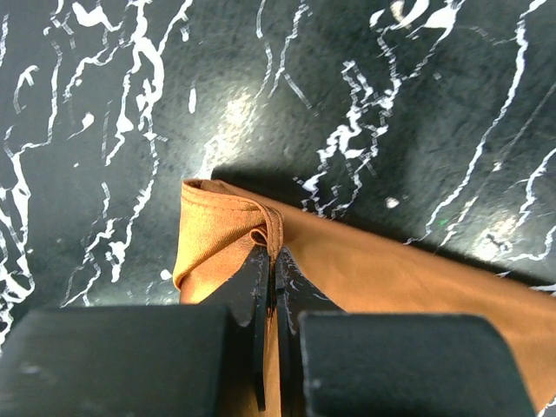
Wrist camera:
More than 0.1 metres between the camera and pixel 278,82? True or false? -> true
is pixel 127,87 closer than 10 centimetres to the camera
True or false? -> false
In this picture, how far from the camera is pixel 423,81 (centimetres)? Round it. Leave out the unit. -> 13
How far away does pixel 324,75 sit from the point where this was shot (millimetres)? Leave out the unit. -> 142
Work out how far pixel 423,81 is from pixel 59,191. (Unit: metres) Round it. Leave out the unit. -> 0.19
